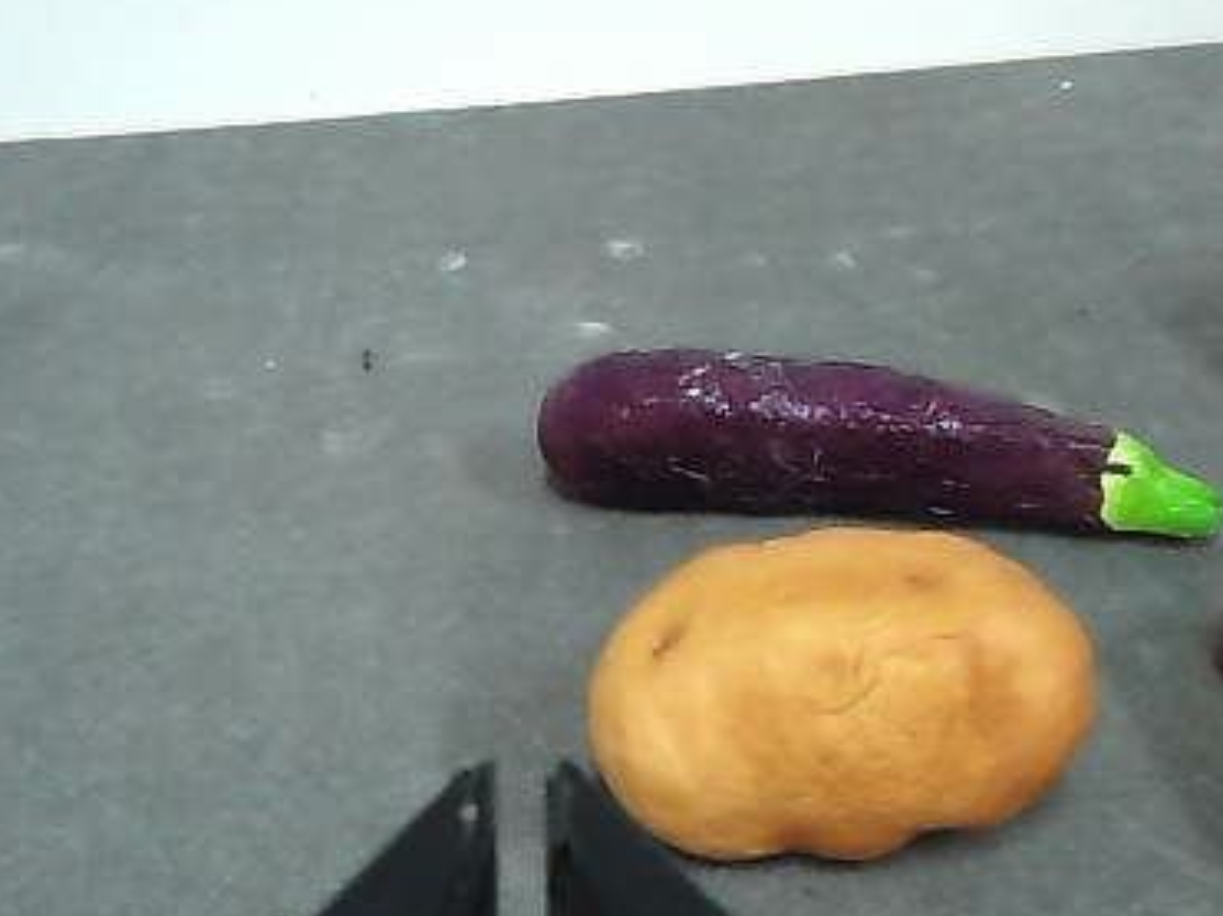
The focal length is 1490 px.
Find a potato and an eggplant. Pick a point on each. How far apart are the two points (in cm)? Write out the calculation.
Potato: pixel (829, 690), depth ≈ 26.5 cm
Eggplant: pixel (644, 426), depth ≈ 38.8 cm
Gap across the image ≈ 5.8 cm
Depth gap = 38.8 − 26.5 = 12.3 cm
Straight-line distance = √(gap across the image² + depth gap²) = √(5.8² + 12.3²) = 13.6 cm
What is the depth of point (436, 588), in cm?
38.5
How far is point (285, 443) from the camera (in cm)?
45.8
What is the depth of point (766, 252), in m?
0.560
